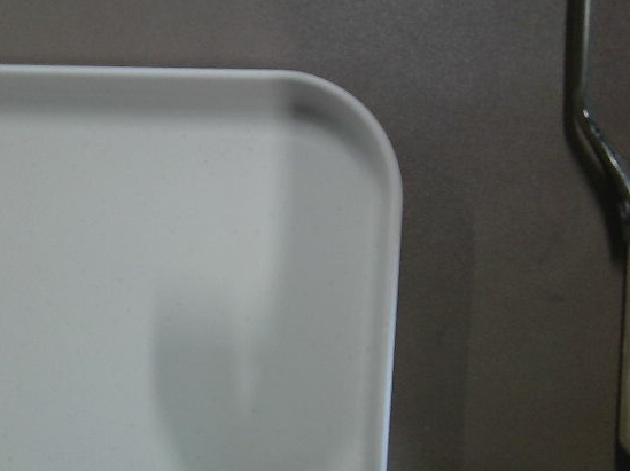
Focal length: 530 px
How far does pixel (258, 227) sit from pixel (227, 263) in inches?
0.5 inches
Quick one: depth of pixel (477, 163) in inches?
5.7 inches
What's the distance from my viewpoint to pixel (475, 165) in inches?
5.7 inches
